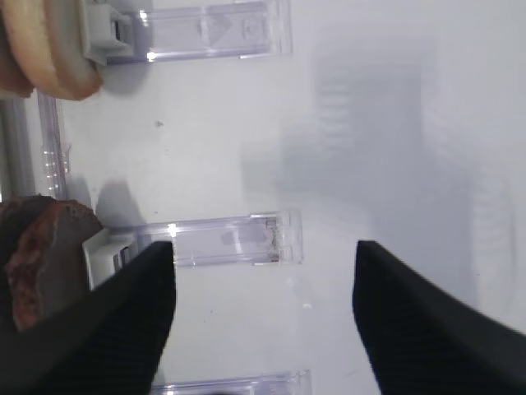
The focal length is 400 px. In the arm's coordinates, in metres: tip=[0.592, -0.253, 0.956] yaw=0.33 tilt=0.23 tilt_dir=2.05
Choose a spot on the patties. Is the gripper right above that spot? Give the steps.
Patties: at (37, 263)
Where the gripper would land: (271, 184)
Error right in the image ≈ -0.119 m
Error up in the image ≈ -0.029 m
Image right, in the arm's axes = (cos(yaw), sin(yaw)) = (cos(0.33), sin(0.33)) = (0.946, 0.324)
Image up, in the arm's axes = (-sin(yaw), cos(yaw)) = (-0.324, 0.946)
Move = error right * image right + error up * image up = -0.119 * (0.946, 0.324) + (-0.029) * (-0.324, 0.946) = (-0.103, -0.066) m
Target = tip + move = (0.592, -0.253) + (-0.103, -0.066) = (0.489, -0.319) m
Length of the move = sqrt((-0.103)^2 + (-0.066)^2) = 0.122 m
Lined up (within 0.02 m)? 0.122 >= 0.02, so no
